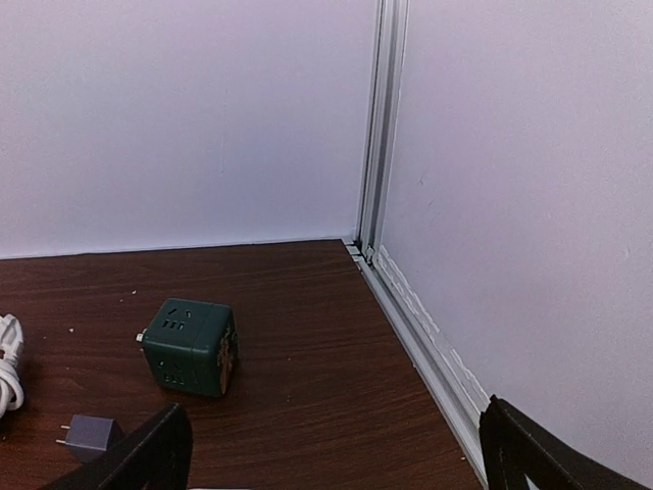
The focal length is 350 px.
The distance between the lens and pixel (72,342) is 26 centimeters.
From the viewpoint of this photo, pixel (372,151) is 46 centimeters away.
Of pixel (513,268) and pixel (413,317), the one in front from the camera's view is pixel (513,268).
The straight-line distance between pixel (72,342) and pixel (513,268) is 40 centimeters.
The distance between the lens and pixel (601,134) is 15 centimeters.
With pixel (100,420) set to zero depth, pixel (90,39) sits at 13 centimeters.
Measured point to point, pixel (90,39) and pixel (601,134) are 52 centimeters apart.
